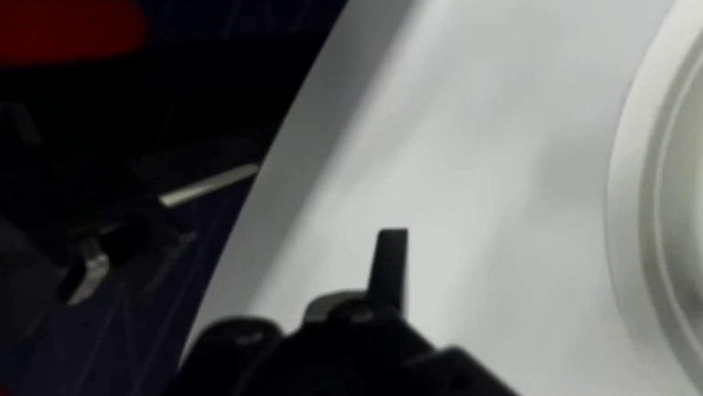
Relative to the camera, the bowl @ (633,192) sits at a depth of 0.169 m.
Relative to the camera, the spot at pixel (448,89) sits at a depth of 0.209 m.
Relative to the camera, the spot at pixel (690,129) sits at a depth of 0.175 m.
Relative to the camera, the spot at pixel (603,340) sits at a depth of 0.209 m.
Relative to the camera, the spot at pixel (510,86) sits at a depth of 0.201 m.
